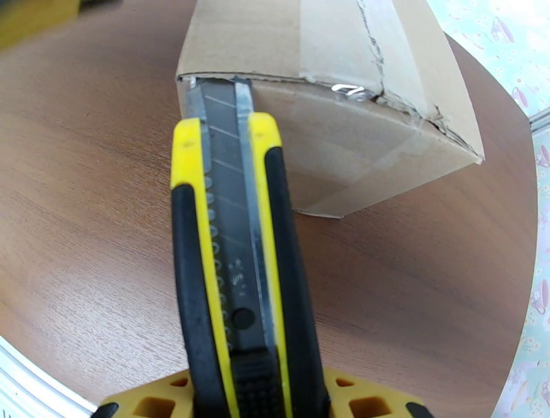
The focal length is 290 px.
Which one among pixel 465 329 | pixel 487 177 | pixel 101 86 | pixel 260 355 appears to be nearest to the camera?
pixel 260 355

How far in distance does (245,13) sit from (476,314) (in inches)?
14.93

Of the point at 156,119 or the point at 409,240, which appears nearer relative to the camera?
the point at 156,119

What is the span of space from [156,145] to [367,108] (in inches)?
8.01

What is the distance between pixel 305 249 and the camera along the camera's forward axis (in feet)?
0.801

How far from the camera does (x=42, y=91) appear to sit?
0.217m

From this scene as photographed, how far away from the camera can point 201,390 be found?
0.057 meters

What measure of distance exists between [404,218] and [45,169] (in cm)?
36.1

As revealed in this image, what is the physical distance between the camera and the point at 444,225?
27.7 cm

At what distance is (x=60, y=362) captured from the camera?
7.51 inches

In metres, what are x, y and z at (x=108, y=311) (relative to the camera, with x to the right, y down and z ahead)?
(-0.133, 0.068, 0.208)

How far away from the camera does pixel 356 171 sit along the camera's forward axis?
13.0 centimetres

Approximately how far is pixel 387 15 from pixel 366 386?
139 millimetres

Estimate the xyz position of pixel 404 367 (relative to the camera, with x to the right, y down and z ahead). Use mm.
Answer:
(143, 142, 247)

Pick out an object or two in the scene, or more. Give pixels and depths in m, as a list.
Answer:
- yellow-and-black knife (234, 275): 0.065 m

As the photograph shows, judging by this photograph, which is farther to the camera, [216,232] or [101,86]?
[101,86]

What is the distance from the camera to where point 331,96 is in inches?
3.05

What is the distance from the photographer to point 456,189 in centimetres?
28.8
